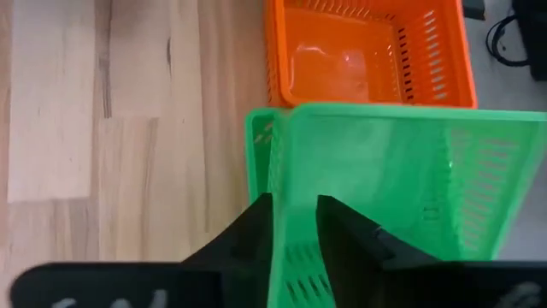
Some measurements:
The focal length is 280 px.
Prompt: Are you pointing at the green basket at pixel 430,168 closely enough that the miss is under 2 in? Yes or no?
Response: No

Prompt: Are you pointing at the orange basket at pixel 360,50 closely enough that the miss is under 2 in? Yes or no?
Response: No

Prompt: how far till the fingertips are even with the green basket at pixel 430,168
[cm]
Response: The green basket at pixel 430,168: 8.2 cm.

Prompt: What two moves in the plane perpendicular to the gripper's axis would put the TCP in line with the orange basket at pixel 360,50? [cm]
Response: It's 6.7 cm to the right and 5.6 cm up in the gripper's frame.

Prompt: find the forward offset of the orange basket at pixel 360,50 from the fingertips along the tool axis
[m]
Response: 0.168 m in the pointing direction.

